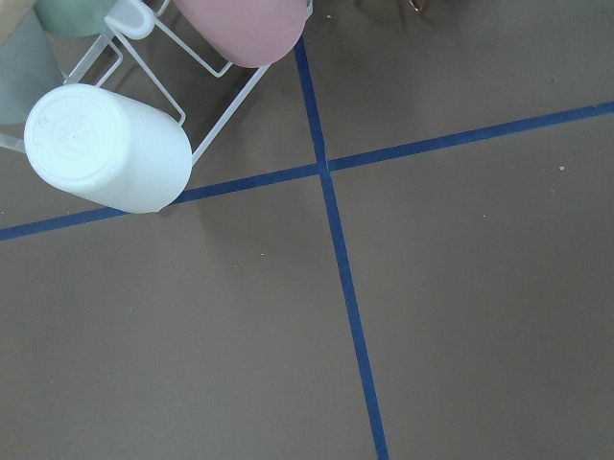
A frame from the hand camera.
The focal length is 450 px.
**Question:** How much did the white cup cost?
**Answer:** Can't tell from the photo.

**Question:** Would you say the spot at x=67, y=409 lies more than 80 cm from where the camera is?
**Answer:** No.

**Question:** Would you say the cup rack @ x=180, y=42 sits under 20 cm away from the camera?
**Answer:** No.

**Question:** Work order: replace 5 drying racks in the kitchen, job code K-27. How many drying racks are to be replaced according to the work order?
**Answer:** 5 drying racks

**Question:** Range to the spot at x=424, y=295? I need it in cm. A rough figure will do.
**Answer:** About 38 cm.

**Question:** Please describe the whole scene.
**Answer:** A white wire rack holding several cups, including white, pink and green ones, sits in the upper left. The surface beneath is plain grey-brown, with dark blue lines crossing it. Most of the rest of the surface is empty, apart from a bit of something brown at the top edge.

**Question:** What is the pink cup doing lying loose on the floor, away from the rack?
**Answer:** The pink cup isn't lying loose away from the rack; it is on the white rack.

